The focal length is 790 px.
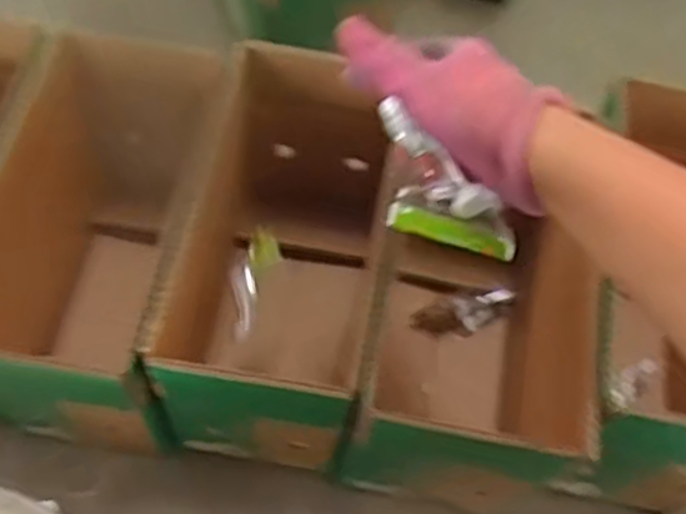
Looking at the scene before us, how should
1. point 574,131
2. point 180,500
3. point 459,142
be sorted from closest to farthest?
point 574,131 → point 459,142 → point 180,500

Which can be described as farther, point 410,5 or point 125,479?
point 410,5

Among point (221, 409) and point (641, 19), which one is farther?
point (641, 19)

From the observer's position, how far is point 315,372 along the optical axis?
72.0 cm

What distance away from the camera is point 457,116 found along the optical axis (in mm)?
393

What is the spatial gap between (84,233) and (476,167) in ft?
1.482

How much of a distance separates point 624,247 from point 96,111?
1.758 feet

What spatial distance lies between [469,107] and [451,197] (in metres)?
0.060

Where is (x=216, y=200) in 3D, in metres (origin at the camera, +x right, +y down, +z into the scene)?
(-0.098, -0.044, 0.613)

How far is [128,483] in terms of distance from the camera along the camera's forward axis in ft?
2.264

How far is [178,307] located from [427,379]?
278 millimetres

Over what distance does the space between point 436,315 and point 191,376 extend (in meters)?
0.300

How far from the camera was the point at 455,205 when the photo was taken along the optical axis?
428 mm

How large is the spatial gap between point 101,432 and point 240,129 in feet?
0.860

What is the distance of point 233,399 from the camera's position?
0.527 m

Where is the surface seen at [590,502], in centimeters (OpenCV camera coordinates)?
(20.8, 20.7, 67.0)

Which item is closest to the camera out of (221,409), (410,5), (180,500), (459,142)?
(459,142)

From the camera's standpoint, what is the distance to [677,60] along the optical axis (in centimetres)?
96.8

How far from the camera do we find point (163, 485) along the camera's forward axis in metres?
0.691

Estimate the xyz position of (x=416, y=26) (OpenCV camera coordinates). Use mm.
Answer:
(89, -280, 967)

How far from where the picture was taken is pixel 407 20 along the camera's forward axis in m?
0.963

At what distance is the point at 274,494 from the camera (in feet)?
2.235

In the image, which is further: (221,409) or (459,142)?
(221,409)
